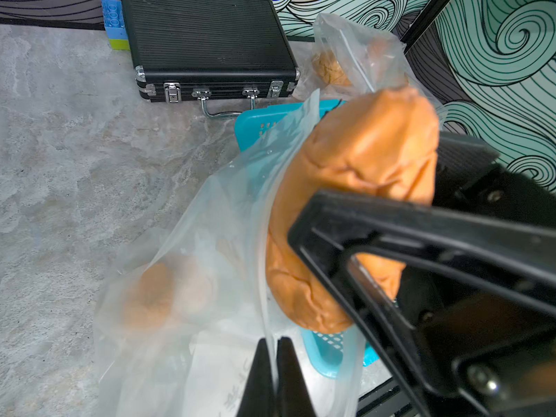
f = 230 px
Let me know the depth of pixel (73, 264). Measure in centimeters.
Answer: 31.1 cm.
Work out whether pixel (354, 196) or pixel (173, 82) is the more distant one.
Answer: Pixel (173, 82).
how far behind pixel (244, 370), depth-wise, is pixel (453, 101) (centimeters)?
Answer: 33.2 cm.
